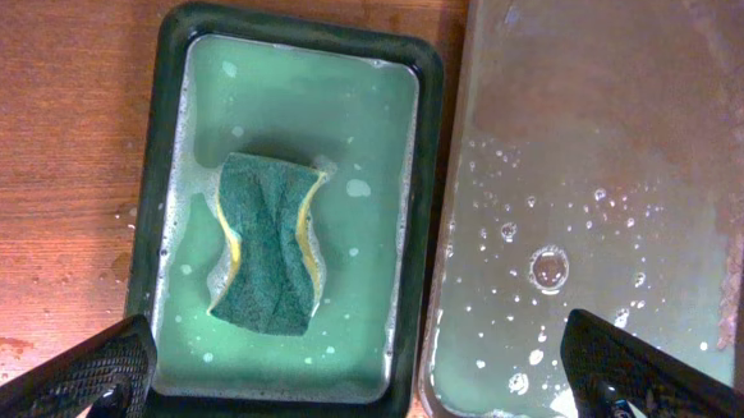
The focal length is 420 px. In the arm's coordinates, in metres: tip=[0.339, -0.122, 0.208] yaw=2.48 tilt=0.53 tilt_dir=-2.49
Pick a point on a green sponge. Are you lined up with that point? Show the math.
Green sponge: at (267, 298)
Spot straight below the gripper: (317, 250)
Error right in the picture: about -0.033 m
Error up in the picture: about -0.029 m
Picture right, in the arm's axes = (cos(yaw), sin(yaw)) = (cos(2.48), sin(2.48)) = (-0.789, 0.614)
Picture up, in the arm's axes = (-sin(yaw), cos(yaw)) = (-0.614, -0.789)
Move = error right * picture right + error up * picture up = -0.033 * (-0.789, 0.614) + (-0.029) * (-0.614, -0.789) = (0.044, 0.003) m
Goal = tip + move = (0.339, -0.122) + (0.044, 0.003) = (0.383, -0.119) m
Length of the move = sqrt(0.044^2 + 0.003^2) = 0.044 m
Lined up (within 0.02 m)? 0.044 >= 0.02, so no
